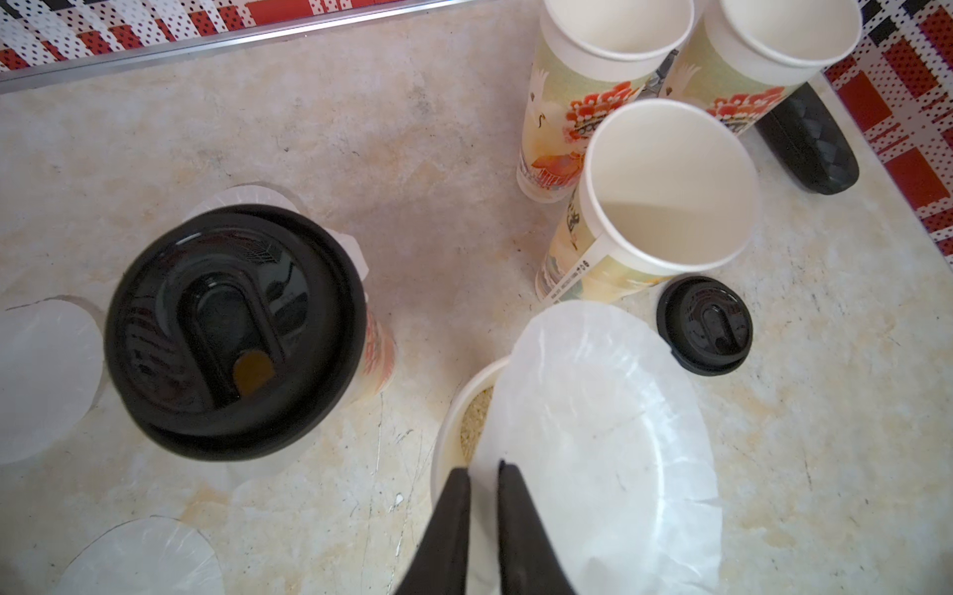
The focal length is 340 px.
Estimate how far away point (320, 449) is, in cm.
27.4
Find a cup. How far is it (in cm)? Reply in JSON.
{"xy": [593, 65], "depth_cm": 18.8}
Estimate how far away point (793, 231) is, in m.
0.363
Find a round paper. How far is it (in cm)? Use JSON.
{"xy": [154, 556], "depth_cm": 24.6}
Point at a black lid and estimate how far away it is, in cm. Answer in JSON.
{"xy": [236, 321], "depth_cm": 11.4}
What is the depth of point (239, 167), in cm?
33.0
